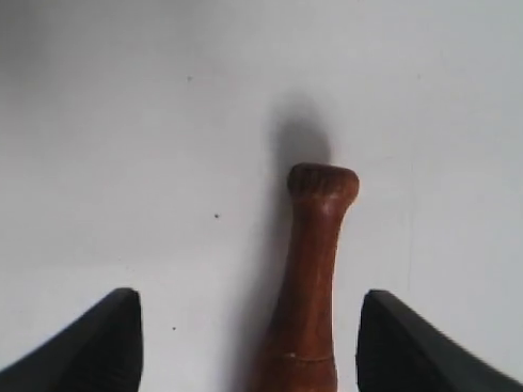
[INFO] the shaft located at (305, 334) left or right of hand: right
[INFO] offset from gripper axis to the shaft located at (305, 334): 19 mm to the right, then 25 mm down
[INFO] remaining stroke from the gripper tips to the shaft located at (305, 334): 44 mm
